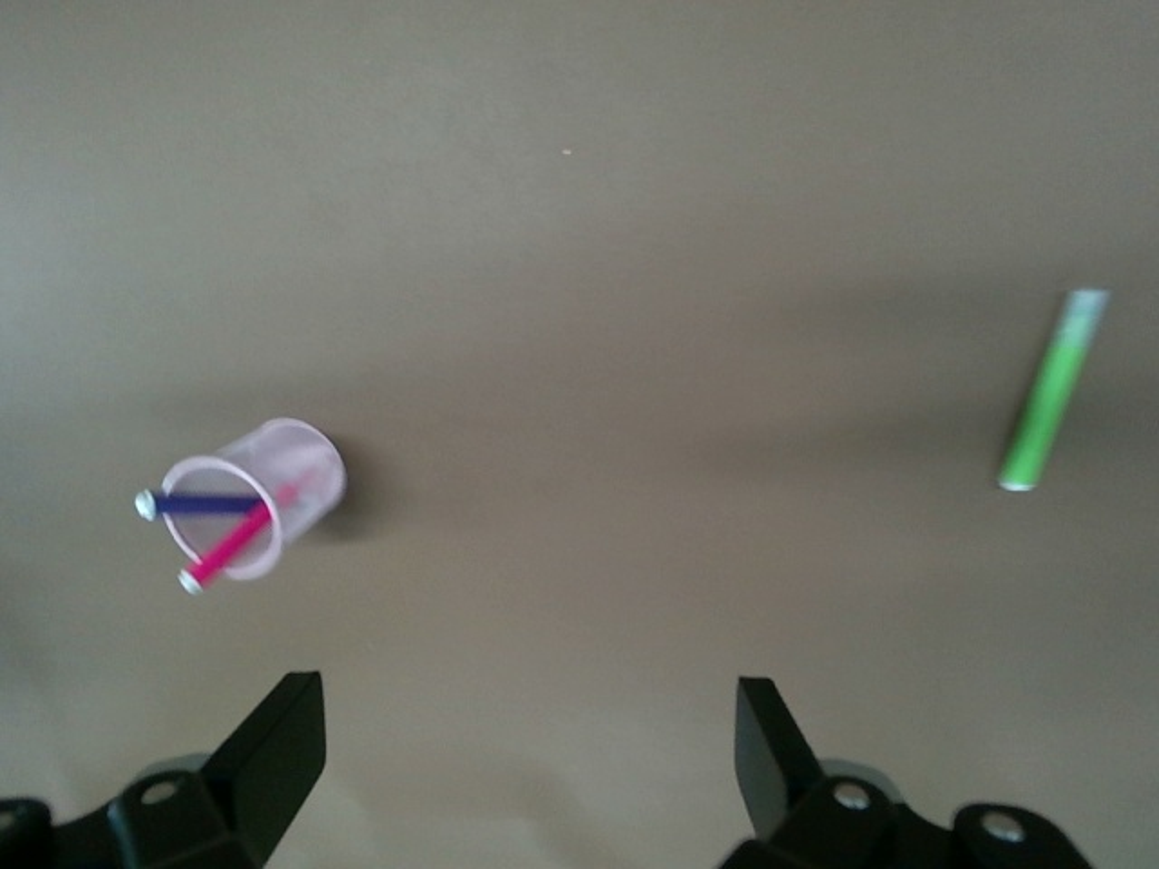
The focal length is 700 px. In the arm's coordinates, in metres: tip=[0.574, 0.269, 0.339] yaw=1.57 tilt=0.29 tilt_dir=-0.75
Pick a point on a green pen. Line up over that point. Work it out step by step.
Green pen: at (1080, 317)
Where the gripper would land: (662, 365)
Offset right in the picture ≈ 0.253 m
Offset up in the picture ≈ 0.041 m
Picture right, in the arm's axes = (cos(yaw), sin(yaw)) = (cos(1.57), sin(1.57)) = (0.001, 1.000)
Picture up, in the arm's axes = (-sin(yaw), cos(yaw)) = (-1.000, 0.001)
Move = offset right × picture right + offset up × picture up = 0.253 × (0.001, 1.000) + 0.041 × (-1.000, 0.001) = (-0.041, 0.253) m
New position = tip + move = (0.574, 0.269) + (-0.041, 0.253) = (0.533, 0.522) m
Length of the move = √((-0.041)² + 0.253²) = 0.256 m
Lined up to begin with (within 0.02 m)? 0.256 ≥ 0.02, so no
